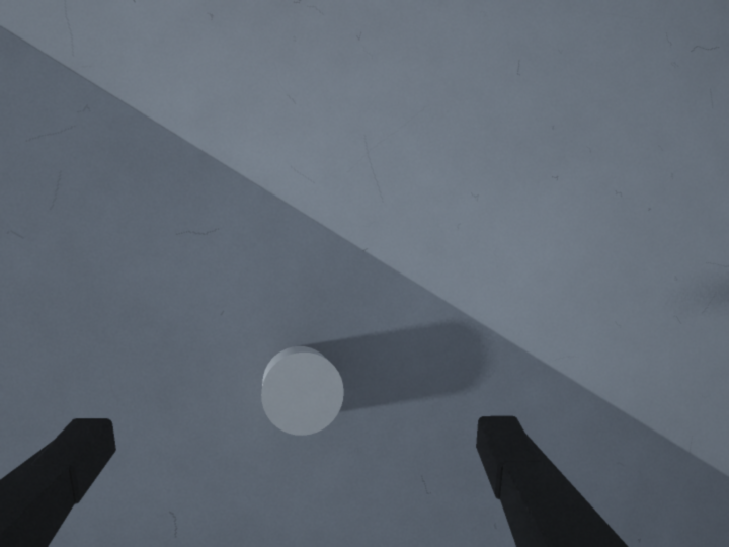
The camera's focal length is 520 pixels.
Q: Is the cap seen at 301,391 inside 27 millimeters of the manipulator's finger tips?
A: nope
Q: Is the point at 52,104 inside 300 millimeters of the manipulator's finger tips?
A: yep
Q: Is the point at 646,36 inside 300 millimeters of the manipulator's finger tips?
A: yep
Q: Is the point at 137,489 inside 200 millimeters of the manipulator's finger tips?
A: yep
